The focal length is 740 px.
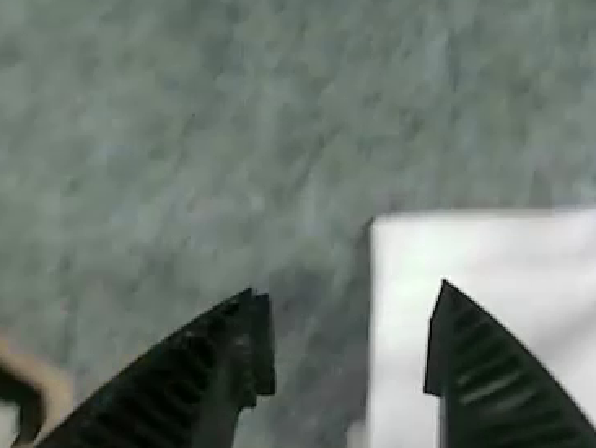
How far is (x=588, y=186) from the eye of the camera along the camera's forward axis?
147mm

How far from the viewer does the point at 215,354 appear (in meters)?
0.12

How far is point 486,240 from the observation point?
15.5 cm

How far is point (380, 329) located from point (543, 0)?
77mm

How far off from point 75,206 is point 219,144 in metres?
0.04

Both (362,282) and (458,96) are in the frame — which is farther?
(362,282)

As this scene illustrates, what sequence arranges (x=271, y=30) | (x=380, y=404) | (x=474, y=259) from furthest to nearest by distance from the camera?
(x=380, y=404)
(x=474, y=259)
(x=271, y=30)

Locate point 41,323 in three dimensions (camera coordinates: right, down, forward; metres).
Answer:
(-0.061, 0.024, 0.176)

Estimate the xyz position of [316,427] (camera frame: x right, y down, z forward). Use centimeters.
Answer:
(0.5, 5.1, 18.5)

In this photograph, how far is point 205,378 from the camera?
0.11 m

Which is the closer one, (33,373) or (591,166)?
(591,166)

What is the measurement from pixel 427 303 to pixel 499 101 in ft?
0.16

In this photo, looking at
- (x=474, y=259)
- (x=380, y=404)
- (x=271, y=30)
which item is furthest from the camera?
(x=380, y=404)

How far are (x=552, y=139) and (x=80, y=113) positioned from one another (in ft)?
0.30

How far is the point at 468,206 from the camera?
152 mm

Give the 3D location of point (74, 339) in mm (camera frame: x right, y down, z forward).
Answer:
(-54, 28, 178)

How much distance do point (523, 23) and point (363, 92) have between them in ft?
0.10

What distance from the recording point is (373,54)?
13.8cm

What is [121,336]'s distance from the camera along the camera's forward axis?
17.6 centimetres

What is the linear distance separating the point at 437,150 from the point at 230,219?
0.04 m

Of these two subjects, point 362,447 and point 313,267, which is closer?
point 313,267

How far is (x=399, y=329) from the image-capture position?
167 millimetres

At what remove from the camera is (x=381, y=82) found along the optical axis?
0.14m
